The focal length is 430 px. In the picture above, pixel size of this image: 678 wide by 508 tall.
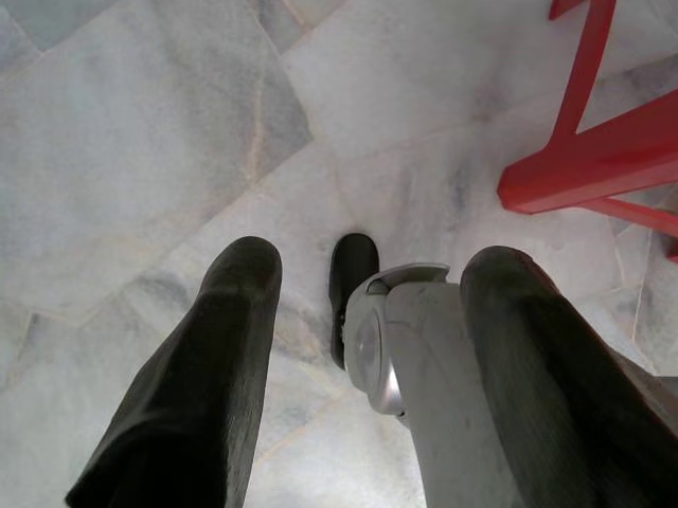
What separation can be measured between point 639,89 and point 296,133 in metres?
0.536

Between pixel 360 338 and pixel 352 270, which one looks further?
pixel 352 270

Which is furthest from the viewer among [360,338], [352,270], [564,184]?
[352,270]

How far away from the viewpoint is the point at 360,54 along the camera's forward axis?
63.5cm

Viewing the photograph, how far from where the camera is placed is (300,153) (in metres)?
0.633

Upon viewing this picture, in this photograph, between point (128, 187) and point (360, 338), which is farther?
point (128, 187)

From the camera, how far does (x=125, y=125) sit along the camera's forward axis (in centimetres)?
62.1

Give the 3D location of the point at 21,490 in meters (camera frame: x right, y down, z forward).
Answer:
(-0.471, 0.352, 0.627)

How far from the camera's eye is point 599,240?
66.1 cm

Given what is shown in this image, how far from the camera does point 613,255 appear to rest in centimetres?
66.3

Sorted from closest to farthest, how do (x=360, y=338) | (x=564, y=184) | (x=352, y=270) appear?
(x=360, y=338) → (x=564, y=184) → (x=352, y=270)

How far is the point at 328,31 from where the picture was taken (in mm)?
632

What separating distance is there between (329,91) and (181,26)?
23.4cm

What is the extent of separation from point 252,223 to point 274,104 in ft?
0.587

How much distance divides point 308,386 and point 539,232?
0.421 meters

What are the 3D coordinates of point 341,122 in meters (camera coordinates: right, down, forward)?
(-0.001, -0.192, 0.635)

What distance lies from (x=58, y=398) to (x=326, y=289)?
426mm

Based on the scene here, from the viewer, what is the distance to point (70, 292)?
62.3 cm

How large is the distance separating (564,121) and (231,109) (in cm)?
45.4

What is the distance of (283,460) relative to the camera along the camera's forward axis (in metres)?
0.637

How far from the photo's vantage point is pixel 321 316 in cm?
63.8

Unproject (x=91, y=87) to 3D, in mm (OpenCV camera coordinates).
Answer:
(-364, -239, 618)

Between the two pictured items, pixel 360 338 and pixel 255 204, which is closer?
pixel 360 338
